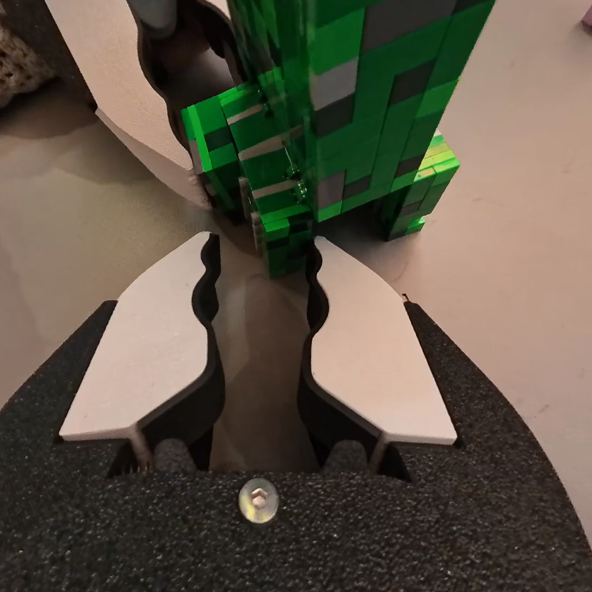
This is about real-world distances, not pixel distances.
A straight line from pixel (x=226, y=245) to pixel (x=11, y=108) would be 195 mm long.
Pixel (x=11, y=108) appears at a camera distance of 203 mm.
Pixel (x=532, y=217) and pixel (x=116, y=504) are 174 mm apart.
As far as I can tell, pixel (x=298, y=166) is 103 mm from the camera.
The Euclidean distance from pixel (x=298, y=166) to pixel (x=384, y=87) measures 42 mm.
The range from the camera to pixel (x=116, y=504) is 49 mm.
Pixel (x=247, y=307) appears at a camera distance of 154 mm.
